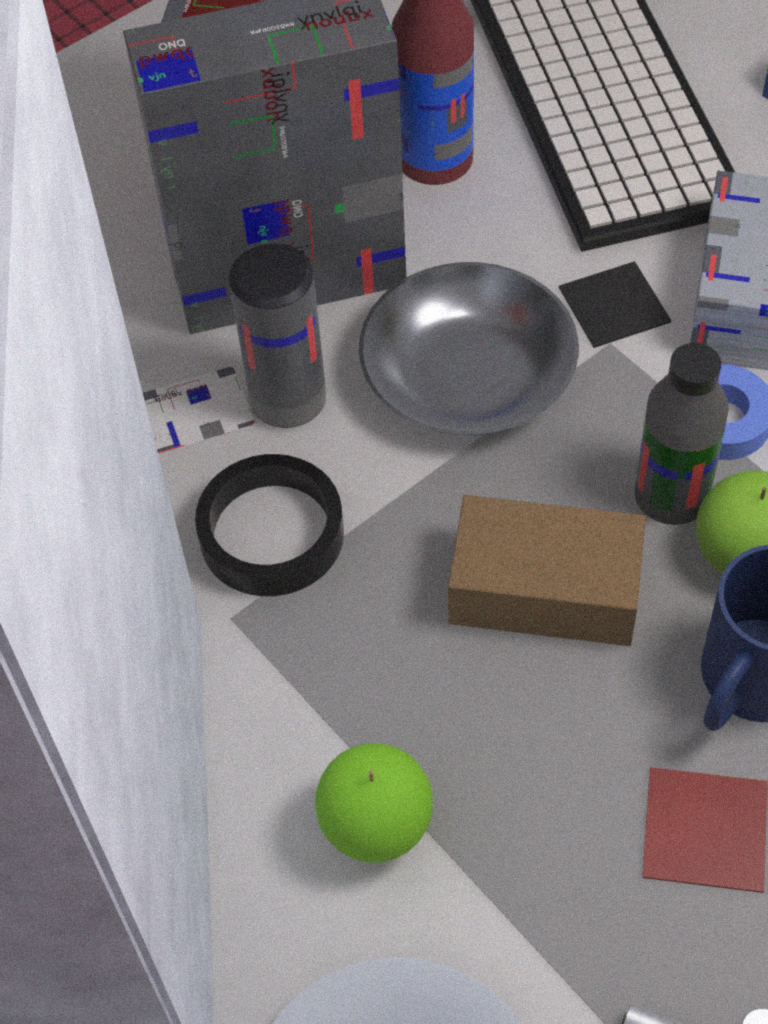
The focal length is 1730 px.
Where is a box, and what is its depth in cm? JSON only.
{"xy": [274, 144], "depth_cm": 109.8}
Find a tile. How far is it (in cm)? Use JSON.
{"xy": [614, 304], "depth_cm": 122.5}
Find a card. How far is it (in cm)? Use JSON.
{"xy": [197, 409], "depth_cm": 119.0}
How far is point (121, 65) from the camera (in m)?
1.382
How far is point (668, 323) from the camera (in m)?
1.217
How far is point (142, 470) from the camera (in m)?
0.866
